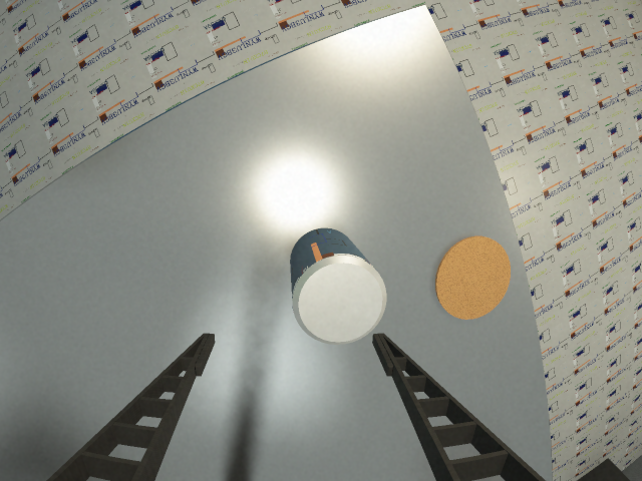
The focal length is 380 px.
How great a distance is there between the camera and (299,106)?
1.136ft

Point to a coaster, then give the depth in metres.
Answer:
(472, 278), 0.393 metres

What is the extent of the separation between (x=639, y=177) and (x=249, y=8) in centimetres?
142.1

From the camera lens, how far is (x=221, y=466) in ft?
1.374

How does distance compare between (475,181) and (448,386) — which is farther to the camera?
(448,386)

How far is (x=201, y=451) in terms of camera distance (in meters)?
0.412

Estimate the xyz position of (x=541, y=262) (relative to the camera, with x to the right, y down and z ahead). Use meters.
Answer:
(0.695, 0.067, 1.074)

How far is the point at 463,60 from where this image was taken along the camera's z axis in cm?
93.5

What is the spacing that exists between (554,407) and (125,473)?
1.596m

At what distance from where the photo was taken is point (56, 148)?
34.41 inches

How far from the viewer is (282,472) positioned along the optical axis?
42.8 cm

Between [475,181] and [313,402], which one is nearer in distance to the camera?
[475,181]

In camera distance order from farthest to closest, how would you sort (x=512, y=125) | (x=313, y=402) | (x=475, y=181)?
(x=512, y=125) > (x=313, y=402) > (x=475, y=181)

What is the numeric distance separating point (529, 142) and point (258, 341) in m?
0.995

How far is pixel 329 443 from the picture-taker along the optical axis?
1.389 feet

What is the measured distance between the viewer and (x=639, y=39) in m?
0.962

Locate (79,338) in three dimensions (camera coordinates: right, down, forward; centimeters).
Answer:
(-27.5, 11.3, 37.0)

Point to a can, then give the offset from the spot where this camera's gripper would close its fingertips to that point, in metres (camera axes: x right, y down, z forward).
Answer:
(334, 288), offset (0.022, -0.014, 0.081)

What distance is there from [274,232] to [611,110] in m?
1.299
